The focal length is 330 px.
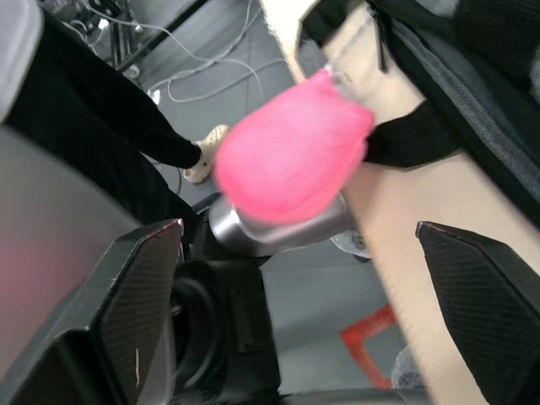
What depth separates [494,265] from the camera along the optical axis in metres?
0.070

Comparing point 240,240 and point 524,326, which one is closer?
point 524,326

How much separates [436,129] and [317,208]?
3.33 inches

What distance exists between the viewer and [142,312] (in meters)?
0.073

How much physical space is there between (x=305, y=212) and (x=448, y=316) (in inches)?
3.28

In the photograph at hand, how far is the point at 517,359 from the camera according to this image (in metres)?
0.063

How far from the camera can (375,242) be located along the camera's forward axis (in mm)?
201

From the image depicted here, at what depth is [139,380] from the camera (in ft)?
0.228

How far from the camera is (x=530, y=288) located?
6.4 cm

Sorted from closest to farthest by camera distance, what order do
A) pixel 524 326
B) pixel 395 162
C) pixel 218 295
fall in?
pixel 524 326
pixel 395 162
pixel 218 295

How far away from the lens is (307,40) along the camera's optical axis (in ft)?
0.889

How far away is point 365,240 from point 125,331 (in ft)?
0.546

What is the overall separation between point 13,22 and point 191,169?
71.2 cm

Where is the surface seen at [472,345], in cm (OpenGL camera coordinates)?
(4.8, -3.4, -7.7)

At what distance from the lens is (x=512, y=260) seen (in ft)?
0.234

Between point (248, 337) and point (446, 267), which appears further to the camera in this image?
point (248, 337)

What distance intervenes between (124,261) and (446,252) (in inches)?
3.15

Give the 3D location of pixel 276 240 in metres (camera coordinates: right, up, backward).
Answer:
(0.008, -0.039, -0.340)

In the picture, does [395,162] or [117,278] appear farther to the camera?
[395,162]

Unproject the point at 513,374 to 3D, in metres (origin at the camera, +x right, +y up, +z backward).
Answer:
(0.048, -0.034, -0.065)

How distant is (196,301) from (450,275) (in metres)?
0.217

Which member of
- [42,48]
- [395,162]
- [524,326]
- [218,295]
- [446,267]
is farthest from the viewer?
[42,48]

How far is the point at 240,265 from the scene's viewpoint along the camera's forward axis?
0.329 m
